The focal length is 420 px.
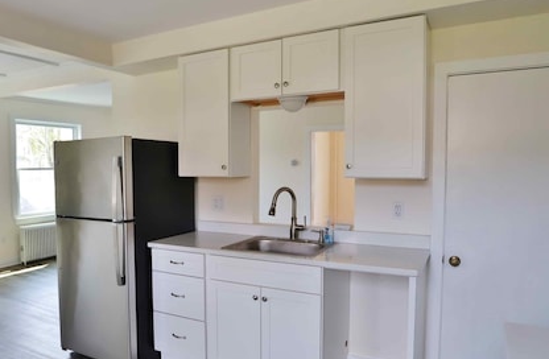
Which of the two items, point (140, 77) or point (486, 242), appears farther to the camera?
point (140, 77)

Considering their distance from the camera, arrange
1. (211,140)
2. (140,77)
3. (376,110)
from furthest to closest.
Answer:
(140,77) → (211,140) → (376,110)

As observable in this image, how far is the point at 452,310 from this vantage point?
8.74ft

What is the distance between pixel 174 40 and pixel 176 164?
93 cm

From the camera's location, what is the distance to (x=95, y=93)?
541cm

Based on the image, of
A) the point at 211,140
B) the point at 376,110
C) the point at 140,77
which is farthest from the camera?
the point at 140,77

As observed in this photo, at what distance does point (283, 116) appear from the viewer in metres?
3.15

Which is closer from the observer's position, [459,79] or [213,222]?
[459,79]

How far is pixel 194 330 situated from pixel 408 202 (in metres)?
1.63

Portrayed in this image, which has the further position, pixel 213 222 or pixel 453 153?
pixel 213 222

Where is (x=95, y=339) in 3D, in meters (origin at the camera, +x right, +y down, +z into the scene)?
(-1.30, 1.16, 2.87)

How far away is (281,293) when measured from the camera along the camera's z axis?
245 centimetres

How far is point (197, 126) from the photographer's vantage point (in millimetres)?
3056

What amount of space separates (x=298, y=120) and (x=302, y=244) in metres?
0.90

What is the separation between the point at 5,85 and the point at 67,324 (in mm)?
3177

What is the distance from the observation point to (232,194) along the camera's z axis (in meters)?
3.31

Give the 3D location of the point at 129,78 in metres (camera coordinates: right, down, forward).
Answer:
(-1.30, -0.90, 3.66)

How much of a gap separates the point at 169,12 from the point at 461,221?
226cm

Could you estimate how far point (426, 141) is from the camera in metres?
2.67

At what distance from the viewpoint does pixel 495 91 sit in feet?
8.38

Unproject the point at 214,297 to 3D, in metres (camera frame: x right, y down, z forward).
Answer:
(-0.39, 0.77, 2.65)

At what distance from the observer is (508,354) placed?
1.34m

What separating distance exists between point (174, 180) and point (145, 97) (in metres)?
0.89
